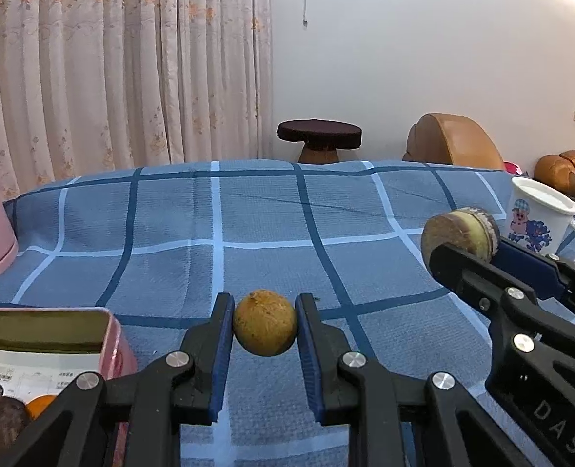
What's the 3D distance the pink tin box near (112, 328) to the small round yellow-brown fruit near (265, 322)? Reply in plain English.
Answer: Straight line: 0.102m.
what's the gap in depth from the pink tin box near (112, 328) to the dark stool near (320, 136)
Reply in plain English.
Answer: Around 1.804m deeper.
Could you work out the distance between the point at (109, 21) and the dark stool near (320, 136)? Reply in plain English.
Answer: I'd say 1.472m.
